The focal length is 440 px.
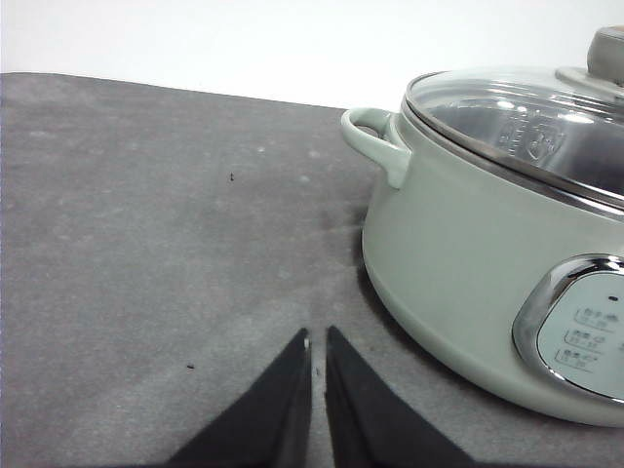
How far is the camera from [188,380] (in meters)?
0.245

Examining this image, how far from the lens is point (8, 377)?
231 millimetres

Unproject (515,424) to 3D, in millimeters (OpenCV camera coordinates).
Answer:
(108, 108, 252)

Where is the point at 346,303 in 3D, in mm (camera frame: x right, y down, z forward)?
(16, 51, 318)

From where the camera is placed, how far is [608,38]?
24.0 centimetres

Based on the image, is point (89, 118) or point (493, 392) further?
point (89, 118)

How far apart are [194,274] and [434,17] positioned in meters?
0.567

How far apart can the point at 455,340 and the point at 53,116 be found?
522 mm

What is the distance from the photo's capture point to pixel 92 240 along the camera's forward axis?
0.338m

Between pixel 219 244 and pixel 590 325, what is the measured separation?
0.260 meters

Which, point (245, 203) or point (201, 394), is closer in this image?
point (201, 394)

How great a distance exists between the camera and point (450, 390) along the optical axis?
265 millimetres

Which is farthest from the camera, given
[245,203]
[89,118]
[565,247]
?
[89,118]

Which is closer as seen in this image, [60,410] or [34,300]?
[60,410]

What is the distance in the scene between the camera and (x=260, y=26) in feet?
2.156

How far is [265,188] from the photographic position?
0.451 metres

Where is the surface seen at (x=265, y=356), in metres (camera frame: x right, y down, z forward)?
(-0.035, 0.074, 0.267)

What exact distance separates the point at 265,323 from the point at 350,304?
0.064 meters

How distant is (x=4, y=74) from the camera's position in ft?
2.060

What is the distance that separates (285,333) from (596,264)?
177 millimetres

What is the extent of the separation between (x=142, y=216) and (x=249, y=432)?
1.089 ft

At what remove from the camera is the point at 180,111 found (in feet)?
1.987

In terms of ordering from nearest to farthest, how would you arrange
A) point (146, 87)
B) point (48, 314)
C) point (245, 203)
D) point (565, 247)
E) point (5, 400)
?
point (565, 247) → point (5, 400) → point (48, 314) → point (245, 203) → point (146, 87)
